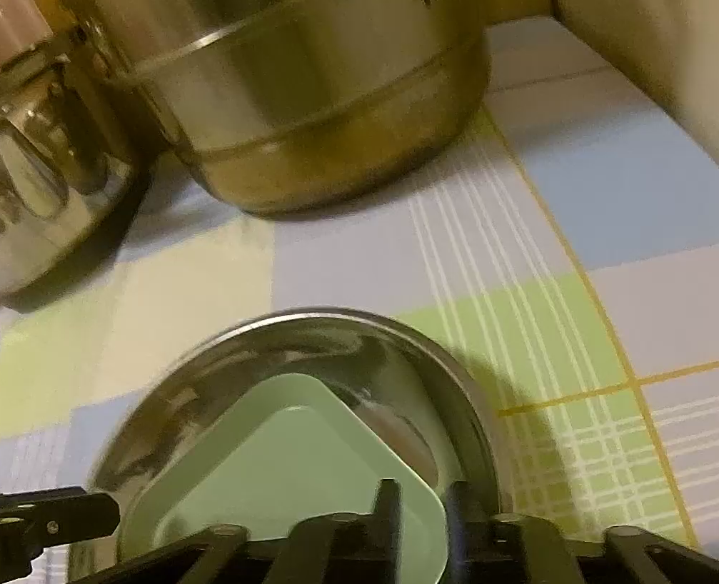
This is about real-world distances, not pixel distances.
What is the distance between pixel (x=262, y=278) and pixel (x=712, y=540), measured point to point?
Roughly 0.297 m in a straight line.

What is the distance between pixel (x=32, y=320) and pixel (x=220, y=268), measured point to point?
Roughly 0.249 m in a straight line.

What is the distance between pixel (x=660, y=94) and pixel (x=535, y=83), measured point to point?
Roughly 0.102 m in a straight line.

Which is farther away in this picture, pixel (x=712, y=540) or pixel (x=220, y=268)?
Pixel (x=220, y=268) is more distant.

